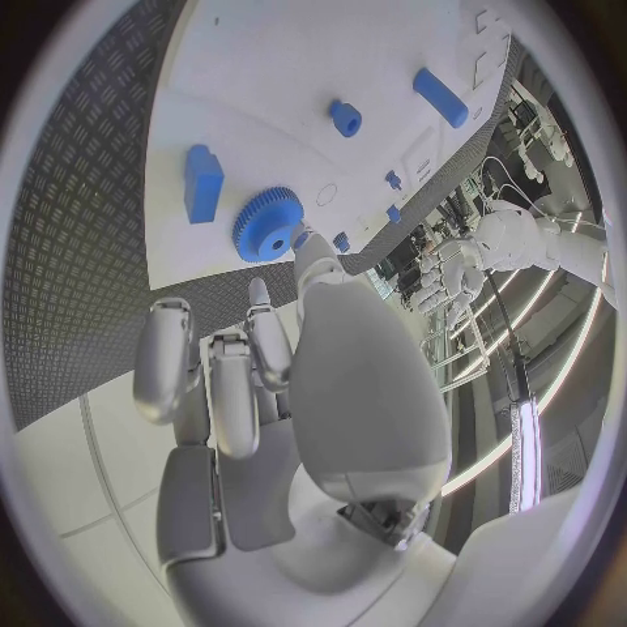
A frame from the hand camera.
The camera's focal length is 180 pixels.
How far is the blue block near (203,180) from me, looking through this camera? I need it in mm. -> I'd estimate 54 millimetres.
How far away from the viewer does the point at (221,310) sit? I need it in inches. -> Around 8 inches.
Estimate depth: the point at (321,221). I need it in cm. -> Depth: 19 centimetres.
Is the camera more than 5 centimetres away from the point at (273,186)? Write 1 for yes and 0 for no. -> 1
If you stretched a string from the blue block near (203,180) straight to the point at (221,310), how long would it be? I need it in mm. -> 181 millimetres or so.
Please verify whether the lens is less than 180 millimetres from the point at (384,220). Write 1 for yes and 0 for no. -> 0
